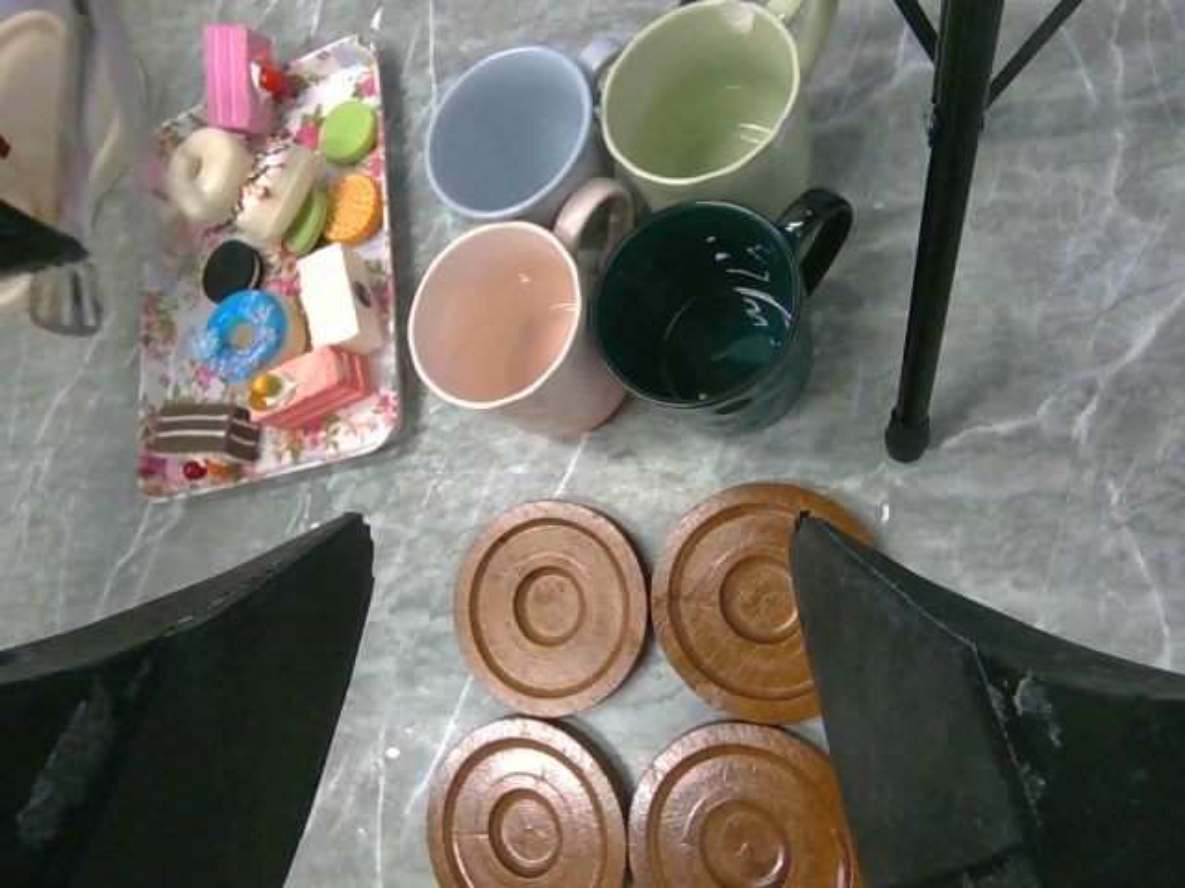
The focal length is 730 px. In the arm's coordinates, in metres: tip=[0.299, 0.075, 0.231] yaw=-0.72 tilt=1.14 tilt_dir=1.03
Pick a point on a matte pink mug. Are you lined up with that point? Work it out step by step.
Matte pink mug: pixel (500, 341)
Spot straight below the gripper: (768, 573)
Gap right in the picture: about -0.133 m
Gap up in the picture: about 0.126 m
Picture right, in the arm's axes = (cos(yaw), sin(yaw)) = (cos(-0.72), sin(-0.72)) = (0.752, -0.659)
Picture up, in the arm's axes = (-sin(yaw), cos(yaw)) = (0.659, 0.752)
Move = gap right * picture right + gap up * picture up = -0.133 * (0.752, -0.659) + 0.126 * (0.659, 0.752) = (-0.017, 0.182) m
New position = tip + move = (0.299, 0.075) + (-0.017, 0.182) = (0.282, 0.257) m
Length of the move = sqrt((-0.017)^2 + 0.182^2) = 0.183 m
Lined up (within 0.02 m)? 0.183 >= 0.02, so no
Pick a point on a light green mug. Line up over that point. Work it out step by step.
Light green mug: pixel (706, 121)
Spot straight below the gripper: (768, 573)
Gap right in the picture: about -0.015 m
Gap up in the picture: about 0.230 m
Picture right, in the arm's axes = (cos(yaw), sin(yaw)) = (cos(-0.72), sin(-0.72)) = (0.752, -0.659)
Picture up, in the arm's axes = (-sin(yaw), cos(yaw)) = (0.659, 0.752)
Move = gap right * picture right + gap up * picture up = -0.015 * (0.752, -0.659) + 0.230 * (0.659, 0.752) = (0.140, 0.183) m
New position = tip + move = (0.299, 0.075) + (0.140, 0.183) = (0.439, 0.258) m
Length of the move = sqrt(0.140^2 + 0.183^2) = 0.230 m
Already lined up (within 0.02 m)? 0.230 >= 0.02, so no
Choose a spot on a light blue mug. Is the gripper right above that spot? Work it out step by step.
Light blue mug: pixel (515, 143)
Spot straight below the gripper: (768, 573)
Gap right in the picture: about -0.106 m
Gap up in the picture: about 0.216 m
Picture right, in the arm's axes = (cos(yaw), sin(yaw)) = (cos(-0.72), sin(-0.72)) = (0.752, -0.659)
Picture up, in the arm's axes = (-sin(yaw), cos(yaw)) = (0.659, 0.752)
Move = gap right * picture right + gap up * picture up = -0.106 * (0.752, -0.659) + 0.216 * (0.659, 0.752) = (0.063, 0.232) m
New position = tip + move = (0.299, 0.075) + (0.063, 0.232) = (0.362, 0.307) m
Length of the move = sqrt(0.063^2 + 0.232^2) = 0.240 m
Lined up (within 0.02 m)? 0.240 >= 0.02, so no
